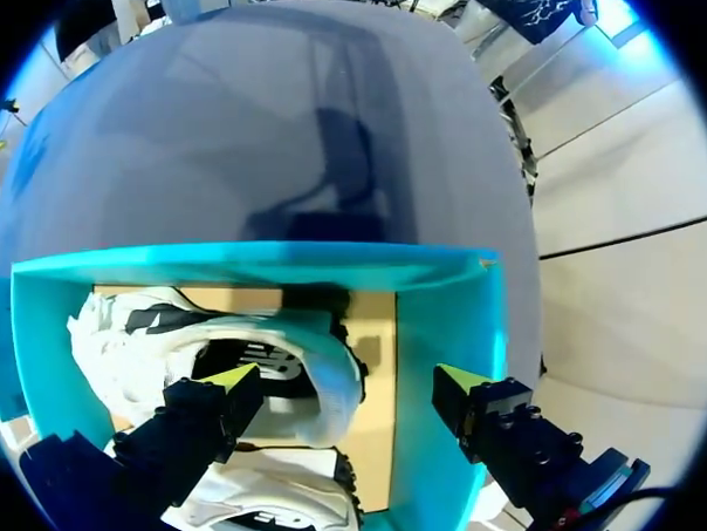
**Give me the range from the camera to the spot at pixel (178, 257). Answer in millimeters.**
80 mm.

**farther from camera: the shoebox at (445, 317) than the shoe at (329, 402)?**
Yes.

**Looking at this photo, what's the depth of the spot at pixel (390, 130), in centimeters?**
27.1 cm.

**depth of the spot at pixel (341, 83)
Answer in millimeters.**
272 mm.

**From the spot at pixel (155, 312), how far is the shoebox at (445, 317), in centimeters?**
20.2 cm.

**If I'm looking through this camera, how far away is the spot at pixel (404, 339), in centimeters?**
21.0 cm.

